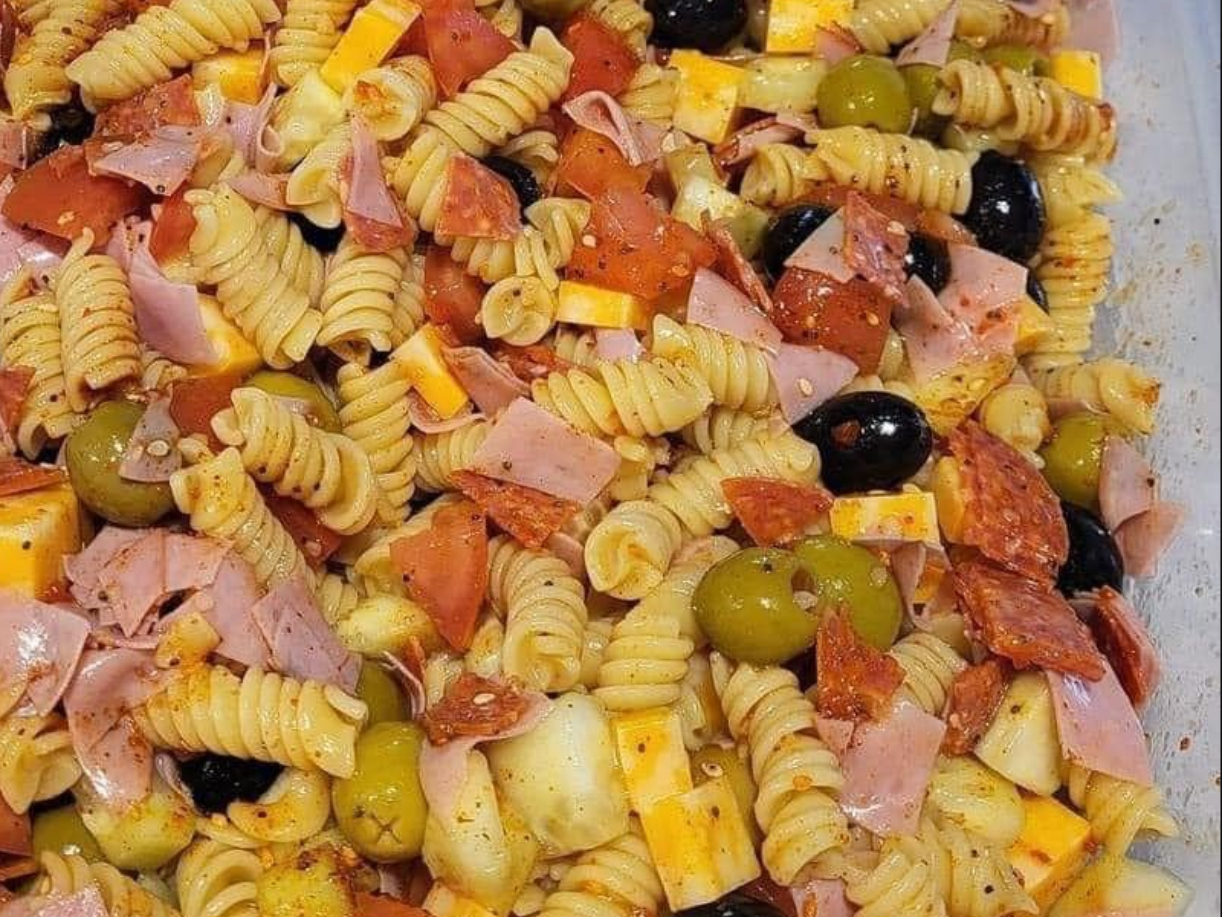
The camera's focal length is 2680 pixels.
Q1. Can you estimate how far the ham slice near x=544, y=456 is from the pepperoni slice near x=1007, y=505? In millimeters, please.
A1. 66 mm

